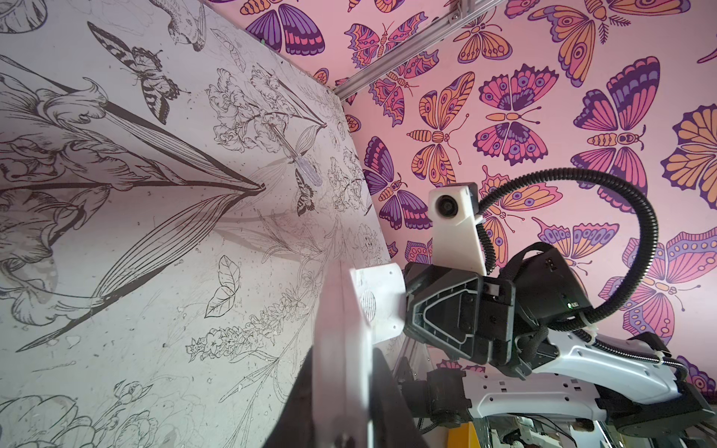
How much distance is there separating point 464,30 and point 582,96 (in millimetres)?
327

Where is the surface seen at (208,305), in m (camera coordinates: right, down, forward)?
(-0.140, 0.084, 0.262)

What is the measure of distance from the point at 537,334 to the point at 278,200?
0.370 metres

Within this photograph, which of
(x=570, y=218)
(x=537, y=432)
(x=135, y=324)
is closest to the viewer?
(x=135, y=324)

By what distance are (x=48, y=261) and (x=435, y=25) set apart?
869 mm

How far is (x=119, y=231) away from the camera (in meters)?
0.215

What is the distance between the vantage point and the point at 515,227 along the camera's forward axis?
27.05 inches

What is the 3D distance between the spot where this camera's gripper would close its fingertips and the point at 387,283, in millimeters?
97

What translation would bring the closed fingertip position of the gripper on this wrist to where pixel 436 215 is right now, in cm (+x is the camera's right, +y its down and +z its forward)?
(9.1, -5.4, 15.2)

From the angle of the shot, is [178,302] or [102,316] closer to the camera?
[102,316]

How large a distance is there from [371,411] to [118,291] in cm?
23.5

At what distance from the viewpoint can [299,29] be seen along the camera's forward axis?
0.551m

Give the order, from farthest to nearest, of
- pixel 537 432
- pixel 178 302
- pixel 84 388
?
pixel 537 432
pixel 178 302
pixel 84 388

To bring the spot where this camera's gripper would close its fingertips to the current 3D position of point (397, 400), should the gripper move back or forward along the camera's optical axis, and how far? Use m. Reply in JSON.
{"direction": "back", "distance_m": 0.029}

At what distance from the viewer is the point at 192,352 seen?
23.6 cm

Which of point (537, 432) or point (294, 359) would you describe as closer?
point (294, 359)

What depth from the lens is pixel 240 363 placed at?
0.897ft

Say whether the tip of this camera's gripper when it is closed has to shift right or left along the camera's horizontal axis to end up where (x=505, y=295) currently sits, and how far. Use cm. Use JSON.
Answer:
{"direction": "right", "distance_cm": 13.8}

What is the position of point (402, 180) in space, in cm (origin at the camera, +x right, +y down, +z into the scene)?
(18.5, -11.4, 80.5)

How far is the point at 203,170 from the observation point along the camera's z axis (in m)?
0.303

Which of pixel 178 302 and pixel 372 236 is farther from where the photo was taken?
pixel 372 236

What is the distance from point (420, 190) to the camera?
786 millimetres

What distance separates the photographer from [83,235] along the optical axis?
0.195 m

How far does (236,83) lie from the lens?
399mm

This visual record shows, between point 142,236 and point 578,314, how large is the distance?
41.4cm

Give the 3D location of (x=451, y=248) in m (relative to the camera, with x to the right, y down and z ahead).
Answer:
(0.105, 0.027, 0.246)

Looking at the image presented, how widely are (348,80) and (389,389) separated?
34.25 inches
